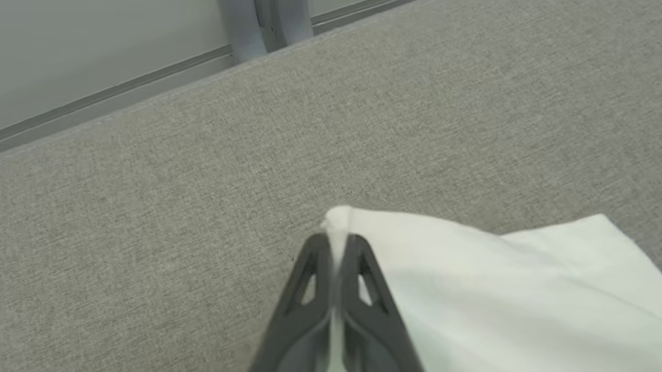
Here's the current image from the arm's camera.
How much distance lies between the surface at (x=563, y=89) and the surface at (x=42, y=155), point to point?
Options: 6.8 inches | 11.0 inches | 17.6 inches
11.0 inches
For this image, is the camera closer to the surface at (x=475, y=181) or not, when compared with the surface at (x=196, y=25)?
Options: No | Yes
Yes
How far is it from the surface at (x=475, y=181) over to the surface at (x=84, y=169)?
Options: 7.6 inches | 16.6 inches
7.6 inches
Guess how far the surface at (x=199, y=353) is from the lens.
Options: 7.1 inches | 2.2 inches | 3.2 inches | 4.8 inches
7.1 inches
please estimate depth for the surface at (x=84, y=169)
Options: 12.5 inches | 8.7 inches
8.7 inches
7 inches: is the surface at (x=563, y=89) farther than that from the camera?
Options: No | Yes
Yes
Estimate how far from the lens the surface at (x=42, y=155) is.
Options: 4.2 inches | 9.0 inches
9.0 inches
